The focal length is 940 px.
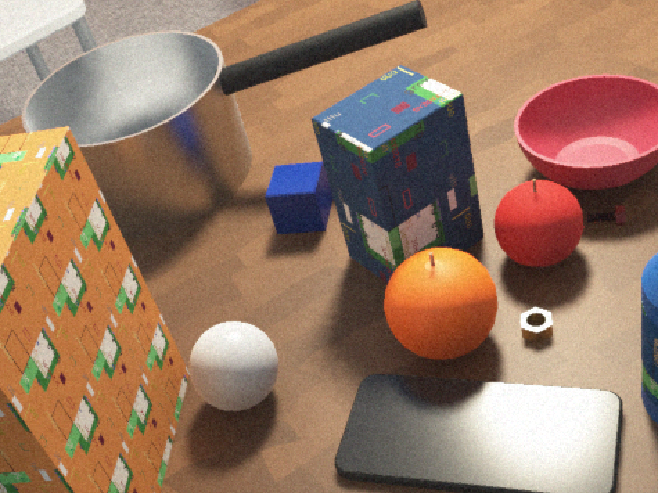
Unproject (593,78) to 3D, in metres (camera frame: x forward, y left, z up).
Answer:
(0.726, -0.205, 0.130)

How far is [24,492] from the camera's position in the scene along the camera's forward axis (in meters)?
0.473

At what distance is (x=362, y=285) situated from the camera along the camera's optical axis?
67.1 centimetres

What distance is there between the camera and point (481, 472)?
52.0 centimetres

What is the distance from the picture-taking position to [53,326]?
470mm

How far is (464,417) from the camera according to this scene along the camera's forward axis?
1.811 feet

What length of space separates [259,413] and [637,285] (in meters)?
0.261

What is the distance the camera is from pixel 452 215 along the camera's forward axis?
2.124 feet

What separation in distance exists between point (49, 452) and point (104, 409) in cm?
6.4

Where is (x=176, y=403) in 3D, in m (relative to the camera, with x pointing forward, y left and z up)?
(0.613, 0.100, -0.103)

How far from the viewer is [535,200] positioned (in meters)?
0.615

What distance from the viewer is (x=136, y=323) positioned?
0.567 m

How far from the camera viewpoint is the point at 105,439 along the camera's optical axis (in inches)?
20.07

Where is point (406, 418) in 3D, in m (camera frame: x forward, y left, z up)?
(0.561, -0.047, -0.104)
